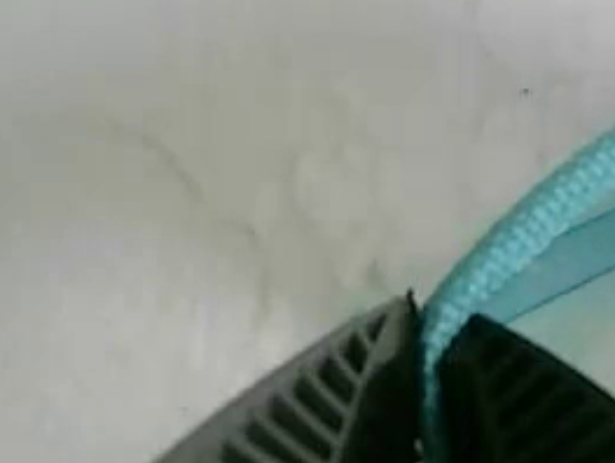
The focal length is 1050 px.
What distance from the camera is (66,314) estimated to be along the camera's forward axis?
0.34 meters

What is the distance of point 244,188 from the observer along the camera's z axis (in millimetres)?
332

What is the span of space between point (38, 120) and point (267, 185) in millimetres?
76

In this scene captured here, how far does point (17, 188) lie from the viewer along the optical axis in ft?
1.14

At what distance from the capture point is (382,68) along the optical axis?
329 mm

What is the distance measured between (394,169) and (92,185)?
93 mm

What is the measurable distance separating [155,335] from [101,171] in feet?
0.18

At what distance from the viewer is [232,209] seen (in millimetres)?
332

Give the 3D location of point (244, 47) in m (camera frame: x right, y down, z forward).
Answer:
(-0.020, -0.058, 0.339)

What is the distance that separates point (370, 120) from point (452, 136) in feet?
0.09

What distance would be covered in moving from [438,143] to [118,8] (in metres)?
0.11

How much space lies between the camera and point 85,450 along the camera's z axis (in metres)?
0.33

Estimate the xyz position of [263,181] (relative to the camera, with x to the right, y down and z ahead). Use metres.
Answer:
(-0.014, -0.016, 0.332)

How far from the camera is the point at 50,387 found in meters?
0.34

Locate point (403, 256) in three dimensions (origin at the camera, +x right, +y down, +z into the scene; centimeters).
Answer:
(2.9, 0.8, 31.9)

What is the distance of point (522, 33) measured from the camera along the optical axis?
322mm

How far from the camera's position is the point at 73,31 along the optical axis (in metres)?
0.35

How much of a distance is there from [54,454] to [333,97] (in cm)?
13.2
